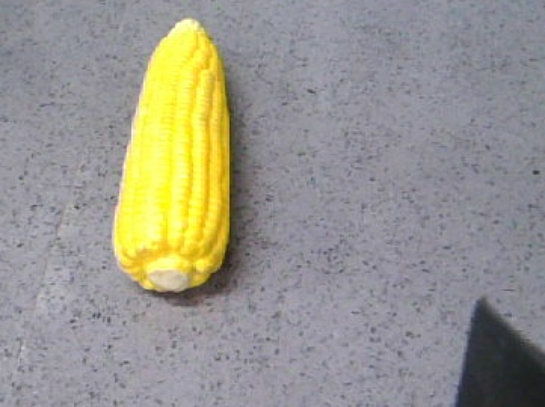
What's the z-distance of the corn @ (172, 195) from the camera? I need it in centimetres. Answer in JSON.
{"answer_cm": 32.0}
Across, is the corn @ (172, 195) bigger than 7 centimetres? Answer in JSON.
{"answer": false}
